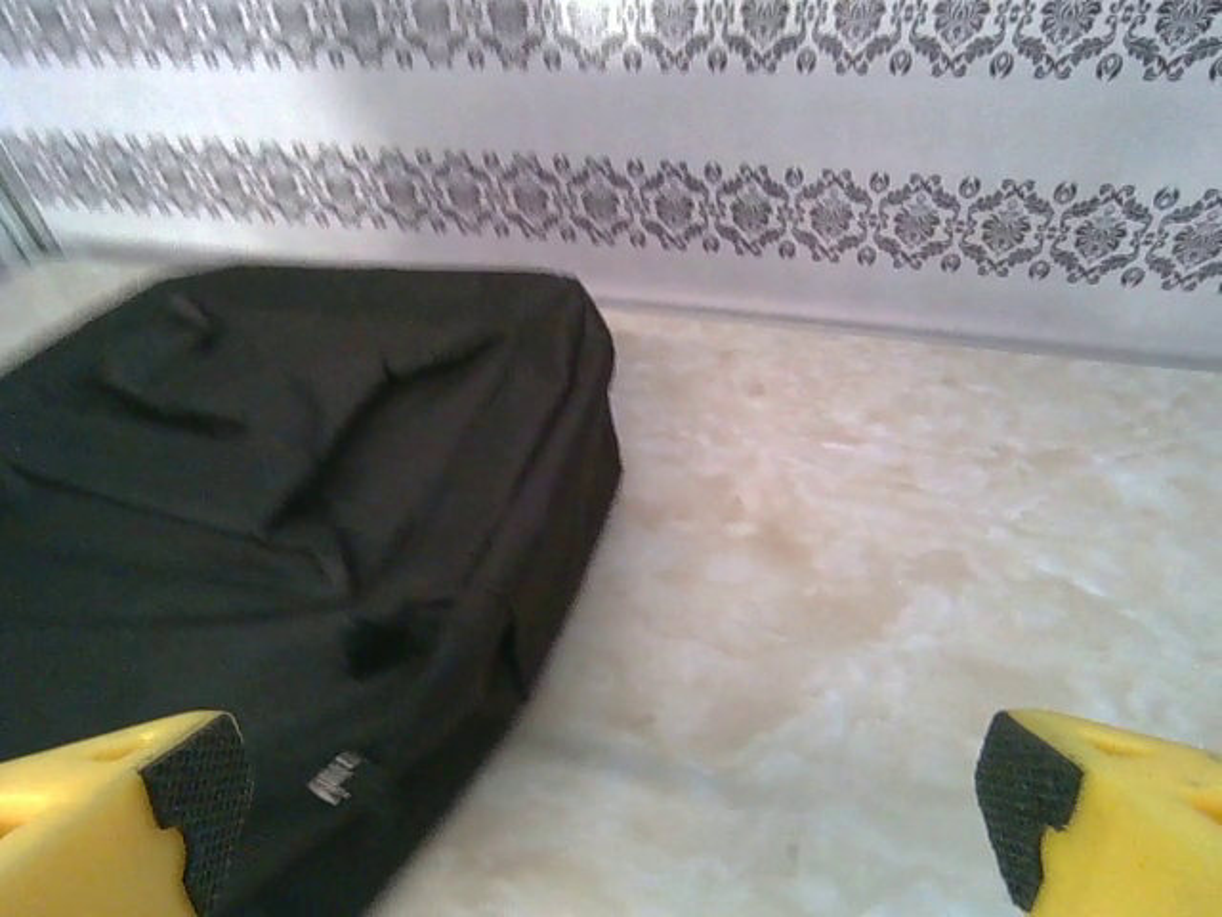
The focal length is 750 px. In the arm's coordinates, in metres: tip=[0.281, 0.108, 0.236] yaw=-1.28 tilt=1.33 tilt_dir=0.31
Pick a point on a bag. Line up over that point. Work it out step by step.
Bag: pixel (308, 495)
Going straight down, the gripper lands: below the image
Offset right in the image ~ -0.133 m
Offset up in the image ~ 0.179 m
Image right, in the arm's axes = (cos(yaw), sin(yaw)) = (cos(-1.28), sin(-1.28)) = (0.287, -0.958)
Image up, in the arm's axes = (-sin(yaw), cos(yaw)) = (0.958, 0.287)
Move = offset right * image right + offset up * image up = -0.133 * (0.287, -0.958) + 0.179 * (0.958, 0.287) = (0.133, 0.179) m
New position = tip + move = (0.281, 0.108) + (0.133, 0.179) = (0.414, 0.287) m
Length of the move = sqrt(0.133**2 + 0.179**2) = 0.223 m
Lined up before moving (within 0.02 m)? 0.223 >= 0.02, so no
